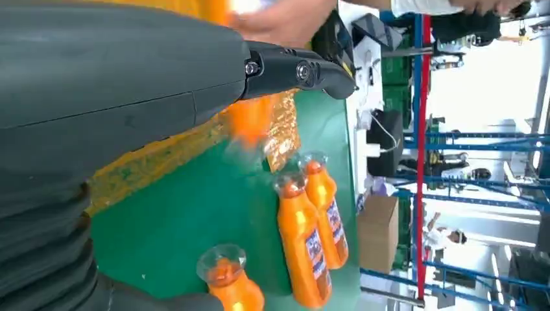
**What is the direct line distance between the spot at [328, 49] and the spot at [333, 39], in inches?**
Roughly 1.2 inches.

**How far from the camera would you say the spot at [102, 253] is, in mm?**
It's about 268 millimetres away.

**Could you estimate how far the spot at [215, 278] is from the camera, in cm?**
The spot at [215, 278] sits about 35.9 centimetres away.

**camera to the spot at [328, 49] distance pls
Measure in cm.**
Estimated at 58.5 centimetres.

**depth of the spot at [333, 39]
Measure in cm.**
59.5 centimetres, roughly.

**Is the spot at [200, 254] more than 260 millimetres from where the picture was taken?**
yes

